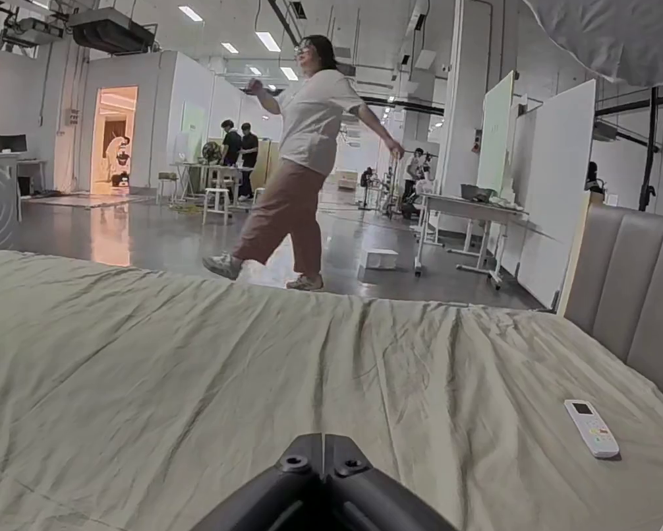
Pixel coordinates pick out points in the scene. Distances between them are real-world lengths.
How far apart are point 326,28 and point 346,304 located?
8.34m

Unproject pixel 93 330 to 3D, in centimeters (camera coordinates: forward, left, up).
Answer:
(60.3, 44.7, -11.9)

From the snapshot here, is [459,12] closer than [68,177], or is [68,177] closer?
[459,12]

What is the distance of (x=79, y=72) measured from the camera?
589.8 cm

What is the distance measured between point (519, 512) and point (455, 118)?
6047mm

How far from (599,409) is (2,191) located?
3248 millimetres

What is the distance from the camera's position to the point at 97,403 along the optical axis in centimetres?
41.3

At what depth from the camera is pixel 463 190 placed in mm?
3661

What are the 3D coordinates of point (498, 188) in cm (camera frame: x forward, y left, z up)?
(353.4, -170.1, 78.7)

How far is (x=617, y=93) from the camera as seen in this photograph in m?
6.52

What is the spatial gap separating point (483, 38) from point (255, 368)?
6.58 m

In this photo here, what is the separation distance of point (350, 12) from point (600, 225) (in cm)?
791.4

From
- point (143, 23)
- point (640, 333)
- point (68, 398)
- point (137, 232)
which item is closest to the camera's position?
point (68, 398)

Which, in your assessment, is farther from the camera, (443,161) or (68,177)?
(68,177)

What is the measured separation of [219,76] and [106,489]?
8.39 m

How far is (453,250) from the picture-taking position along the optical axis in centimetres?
474.3

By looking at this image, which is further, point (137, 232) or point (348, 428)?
point (137, 232)

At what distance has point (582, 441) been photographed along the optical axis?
0.43 m

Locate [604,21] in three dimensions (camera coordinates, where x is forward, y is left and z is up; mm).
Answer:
(769, -820, 740)

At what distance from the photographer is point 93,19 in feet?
15.59

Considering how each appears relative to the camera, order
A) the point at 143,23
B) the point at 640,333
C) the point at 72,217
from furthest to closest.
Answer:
the point at 143,23, the point at 72,217, the point at 640,333

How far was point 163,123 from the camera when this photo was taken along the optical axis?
6420 mm

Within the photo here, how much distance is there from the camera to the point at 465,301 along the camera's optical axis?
8.972 ft
